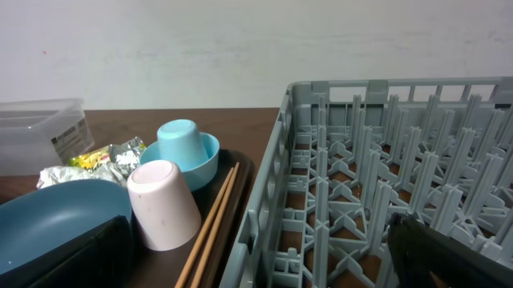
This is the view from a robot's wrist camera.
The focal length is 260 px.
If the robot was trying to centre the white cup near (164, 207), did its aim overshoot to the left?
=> no
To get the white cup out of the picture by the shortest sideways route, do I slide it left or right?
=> left
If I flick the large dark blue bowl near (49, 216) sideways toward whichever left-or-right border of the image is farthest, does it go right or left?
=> right
